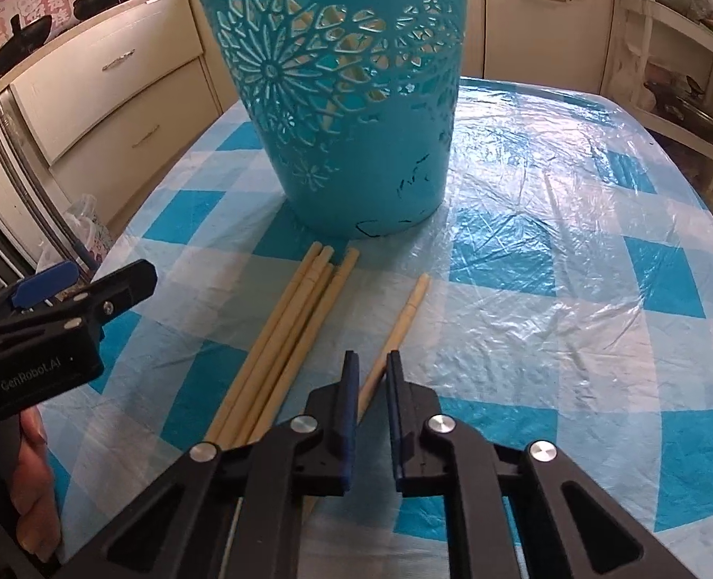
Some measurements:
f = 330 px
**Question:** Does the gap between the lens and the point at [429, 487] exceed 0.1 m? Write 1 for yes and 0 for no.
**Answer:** 0

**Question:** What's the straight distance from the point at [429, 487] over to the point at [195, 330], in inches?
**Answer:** About 5.4 in apart.

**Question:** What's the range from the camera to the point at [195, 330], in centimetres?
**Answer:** About 15.4 cm from the camera.

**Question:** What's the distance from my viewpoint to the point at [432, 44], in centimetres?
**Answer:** 9.5 cm or so.

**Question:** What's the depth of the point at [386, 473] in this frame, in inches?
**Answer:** About 4.1 in.

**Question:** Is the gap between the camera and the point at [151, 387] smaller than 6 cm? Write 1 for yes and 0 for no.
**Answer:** 0

